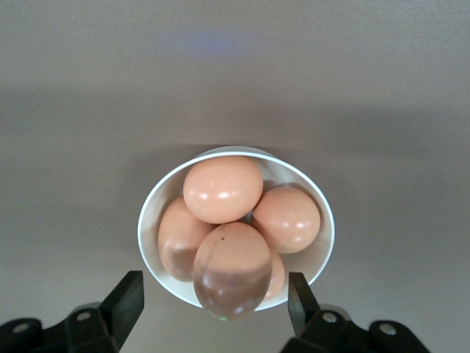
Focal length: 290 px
Question: check: width of the topmost egg < 1.8 cm? Yes or no?
Answer: no

Question: depth of the topmost egg
Reply in plain English.
Answer: The topmost egg sits 14.4 cm from the camera.

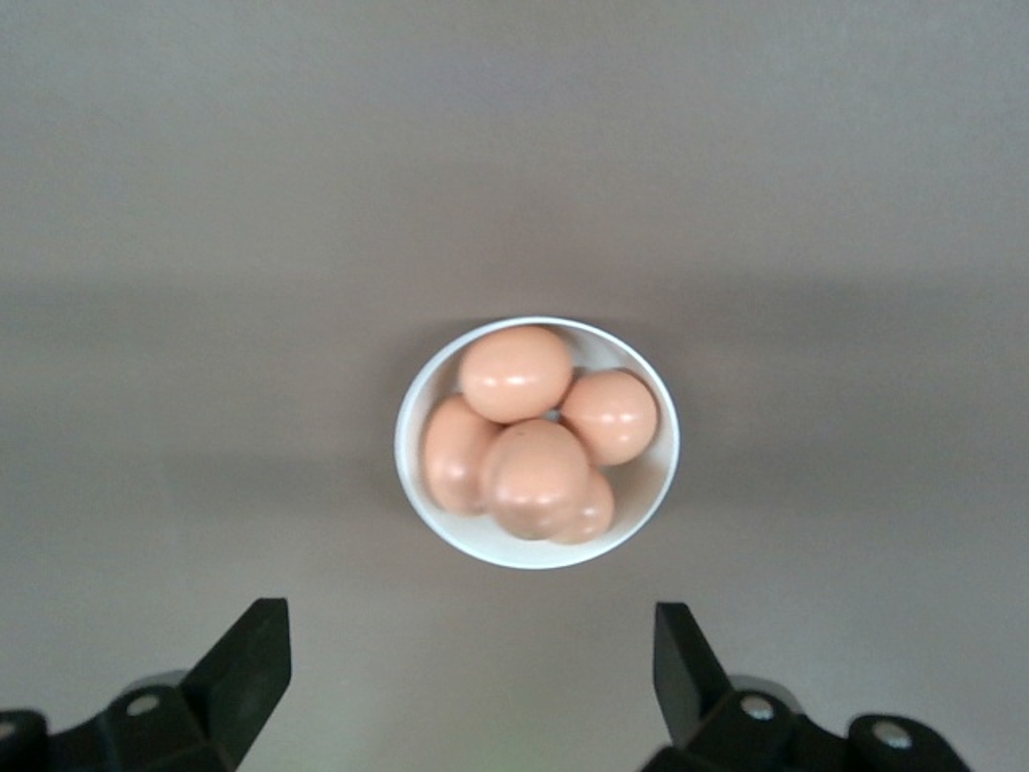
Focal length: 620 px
Question: check: width of the top egg < 2 cm? Yes or no?
Answer: no

Question: depth of the top egg
Reply in plain English.
Answer: The top egg sits 24.6 cm from the camera.

